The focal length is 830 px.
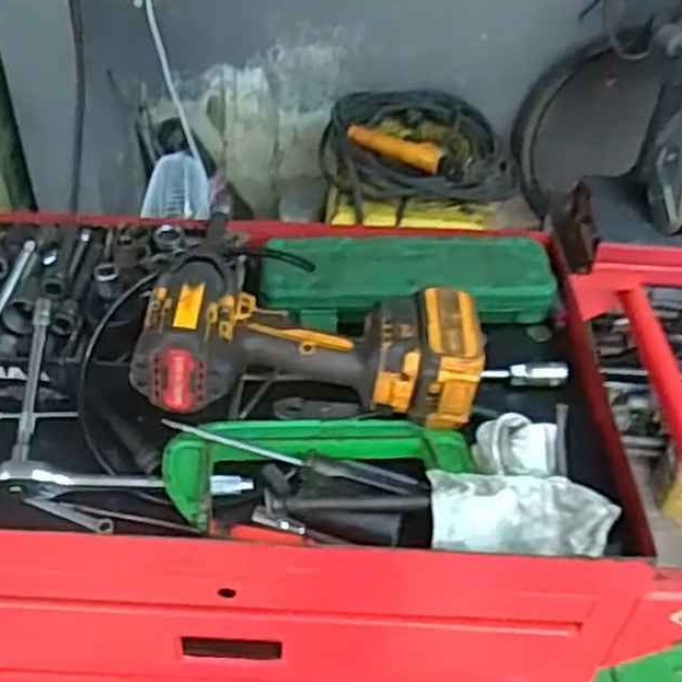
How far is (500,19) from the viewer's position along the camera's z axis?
190.0 cm

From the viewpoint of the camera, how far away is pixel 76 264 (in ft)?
2.667

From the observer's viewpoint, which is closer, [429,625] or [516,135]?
[429,625]

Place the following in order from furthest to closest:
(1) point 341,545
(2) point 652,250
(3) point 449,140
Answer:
(3) point 449,140 > (2) point 652,250 > (1) point 341,545

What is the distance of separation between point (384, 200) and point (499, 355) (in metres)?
0.858

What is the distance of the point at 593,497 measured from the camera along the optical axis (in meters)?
0.584

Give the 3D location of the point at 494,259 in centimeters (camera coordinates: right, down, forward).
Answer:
(14.6, -7.7, 80.8)

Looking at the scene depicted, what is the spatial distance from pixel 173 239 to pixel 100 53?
0.961 m

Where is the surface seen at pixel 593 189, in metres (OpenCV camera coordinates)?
(0.464, -0.277, 1.573)

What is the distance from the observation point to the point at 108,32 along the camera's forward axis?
1.651 metres

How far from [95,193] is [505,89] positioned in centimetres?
97.6

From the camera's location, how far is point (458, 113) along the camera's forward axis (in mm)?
1823

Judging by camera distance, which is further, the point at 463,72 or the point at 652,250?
the point at 463,72

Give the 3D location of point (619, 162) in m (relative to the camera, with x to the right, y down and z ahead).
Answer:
(0.625, -0.400, 1.933)

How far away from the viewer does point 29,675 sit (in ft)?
2.267

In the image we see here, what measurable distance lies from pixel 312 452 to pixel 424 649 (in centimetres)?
18.9

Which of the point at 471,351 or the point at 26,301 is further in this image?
the point at 26,301

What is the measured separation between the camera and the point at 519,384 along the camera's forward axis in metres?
0.756

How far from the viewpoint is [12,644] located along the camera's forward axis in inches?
26.40

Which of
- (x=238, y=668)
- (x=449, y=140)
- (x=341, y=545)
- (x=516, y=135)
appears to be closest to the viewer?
(x=341, y=545)

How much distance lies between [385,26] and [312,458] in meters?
1.494

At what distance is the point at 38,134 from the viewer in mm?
1693

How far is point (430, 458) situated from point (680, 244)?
996 millimetres
